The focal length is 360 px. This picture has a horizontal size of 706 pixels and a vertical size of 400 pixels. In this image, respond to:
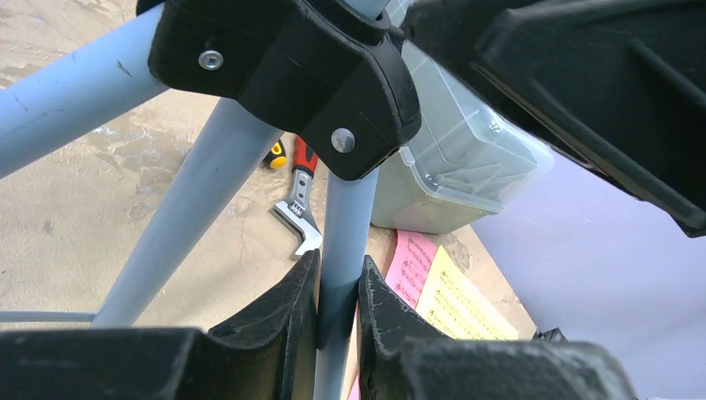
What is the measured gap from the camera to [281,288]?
0.335 feet

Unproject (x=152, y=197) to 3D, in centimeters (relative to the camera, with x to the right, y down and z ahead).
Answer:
(-18.4, -0.4, 32.1)

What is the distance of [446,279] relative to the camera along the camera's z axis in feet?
1.807

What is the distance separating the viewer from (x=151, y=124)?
1.185ft

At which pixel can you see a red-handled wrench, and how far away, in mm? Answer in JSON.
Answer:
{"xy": [298, 209], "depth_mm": 413}

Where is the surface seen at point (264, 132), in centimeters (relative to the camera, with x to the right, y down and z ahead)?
(-2.6, -1.9, 9.9)

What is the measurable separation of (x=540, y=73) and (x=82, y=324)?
30.1 cm

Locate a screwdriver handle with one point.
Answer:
[275, 154]

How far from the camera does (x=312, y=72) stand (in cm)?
7.9

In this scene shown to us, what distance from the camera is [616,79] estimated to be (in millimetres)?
87

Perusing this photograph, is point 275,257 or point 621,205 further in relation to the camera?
point 621,205

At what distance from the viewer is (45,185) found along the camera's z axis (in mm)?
270

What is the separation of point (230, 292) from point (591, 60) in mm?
312

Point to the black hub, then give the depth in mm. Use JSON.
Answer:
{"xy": [307, 75], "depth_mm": 79}

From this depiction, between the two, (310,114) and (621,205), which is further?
(621,205)

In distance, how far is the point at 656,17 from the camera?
0.083 m

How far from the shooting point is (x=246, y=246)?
1.171 ft

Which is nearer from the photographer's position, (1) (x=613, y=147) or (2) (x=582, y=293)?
(1) (x=613, y=147)

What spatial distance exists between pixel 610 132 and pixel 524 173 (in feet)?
1.410

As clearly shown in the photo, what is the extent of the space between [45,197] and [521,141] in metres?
0.466
